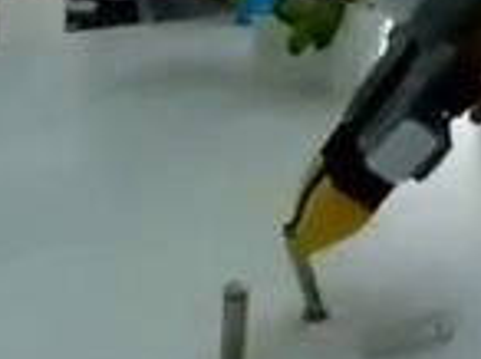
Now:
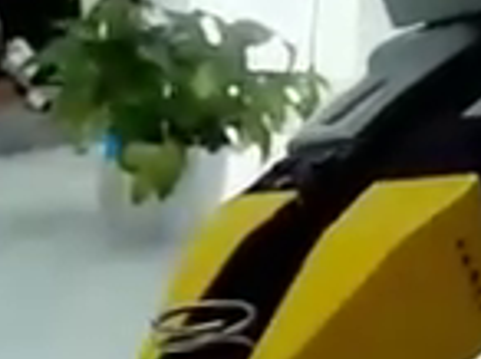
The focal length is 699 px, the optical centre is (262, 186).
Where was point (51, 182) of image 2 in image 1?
[204, 41]
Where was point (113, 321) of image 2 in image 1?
[269, 159]
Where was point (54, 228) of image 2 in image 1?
[209, 79]
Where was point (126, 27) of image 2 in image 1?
out of view
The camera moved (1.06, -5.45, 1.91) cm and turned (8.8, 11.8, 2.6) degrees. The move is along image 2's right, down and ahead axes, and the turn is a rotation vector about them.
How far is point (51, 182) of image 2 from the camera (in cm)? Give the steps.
Match in image 1: (204, 41)
Lens distortion: too large to triangulate
Estimated depth ≈ 128.5 cm
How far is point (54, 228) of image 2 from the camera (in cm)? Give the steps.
Match in image 1: (209, 79)
Lens distortion: too large to triangulate
Estimated depth ≈ 96.5 cm
